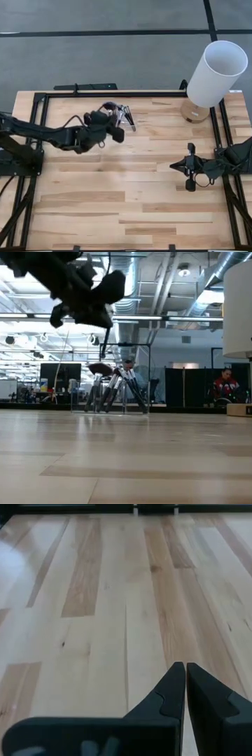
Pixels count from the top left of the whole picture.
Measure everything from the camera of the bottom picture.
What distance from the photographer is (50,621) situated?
1.051 feet

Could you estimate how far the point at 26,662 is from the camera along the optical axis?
10.78 inches

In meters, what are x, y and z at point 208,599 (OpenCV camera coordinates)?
(0.126, -0.046, 0.331)

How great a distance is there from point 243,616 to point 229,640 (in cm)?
5.6

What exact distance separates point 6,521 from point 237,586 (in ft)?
1.78

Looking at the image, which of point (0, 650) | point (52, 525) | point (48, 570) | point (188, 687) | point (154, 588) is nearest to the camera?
point (188, 687)

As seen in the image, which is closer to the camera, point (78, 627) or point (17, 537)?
point (78, 627)

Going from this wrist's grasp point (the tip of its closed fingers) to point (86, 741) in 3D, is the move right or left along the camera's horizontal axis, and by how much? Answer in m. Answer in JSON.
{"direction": "left", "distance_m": 0.034}

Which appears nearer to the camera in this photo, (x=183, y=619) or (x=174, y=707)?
(x=174, y=707)

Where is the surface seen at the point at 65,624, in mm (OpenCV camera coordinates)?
(-77, -7, 314)

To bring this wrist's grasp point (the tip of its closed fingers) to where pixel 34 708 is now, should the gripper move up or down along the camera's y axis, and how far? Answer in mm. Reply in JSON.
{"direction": "down", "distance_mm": 56}

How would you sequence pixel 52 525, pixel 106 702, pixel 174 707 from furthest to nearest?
1. pixel 52 525
2. pixel 106 702
3. pixel 174 707

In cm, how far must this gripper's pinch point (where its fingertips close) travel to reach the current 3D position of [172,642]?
17.4

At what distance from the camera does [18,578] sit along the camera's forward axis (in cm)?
40.0

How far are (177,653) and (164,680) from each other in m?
0.19

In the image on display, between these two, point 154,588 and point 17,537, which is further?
point 17,537

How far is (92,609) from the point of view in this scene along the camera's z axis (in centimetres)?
33.3

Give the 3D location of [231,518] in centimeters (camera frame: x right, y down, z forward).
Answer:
(27.2, -28.9, 55.5)

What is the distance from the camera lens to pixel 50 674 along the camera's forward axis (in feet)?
0.85

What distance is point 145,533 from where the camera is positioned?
50.9 cm

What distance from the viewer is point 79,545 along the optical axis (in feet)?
1.57

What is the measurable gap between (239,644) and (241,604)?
83 millimetres

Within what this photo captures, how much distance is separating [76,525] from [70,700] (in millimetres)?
449

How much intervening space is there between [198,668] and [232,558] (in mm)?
398

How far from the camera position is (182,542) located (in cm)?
46.9

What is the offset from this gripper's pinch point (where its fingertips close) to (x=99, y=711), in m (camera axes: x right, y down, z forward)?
(-0.052, 0.058, 0.118)

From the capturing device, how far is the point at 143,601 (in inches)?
13.28
